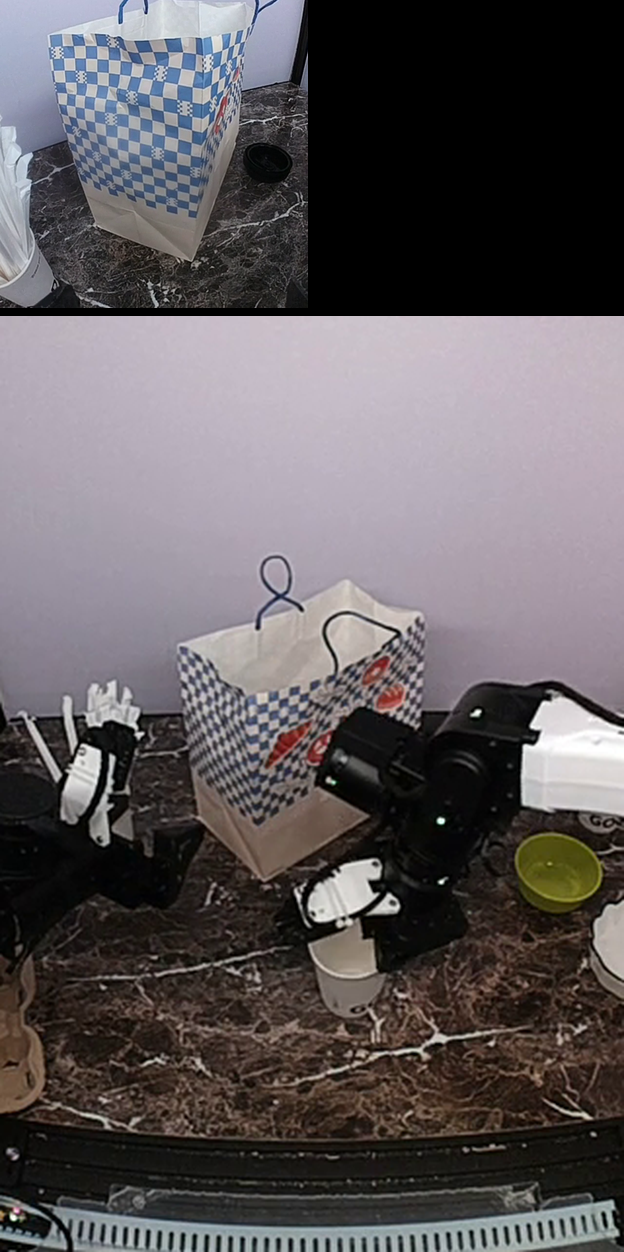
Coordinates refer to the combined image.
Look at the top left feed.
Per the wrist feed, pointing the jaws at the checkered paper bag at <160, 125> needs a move up.
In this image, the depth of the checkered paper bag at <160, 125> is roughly 8.2 inches.
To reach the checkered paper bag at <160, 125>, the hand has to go left.
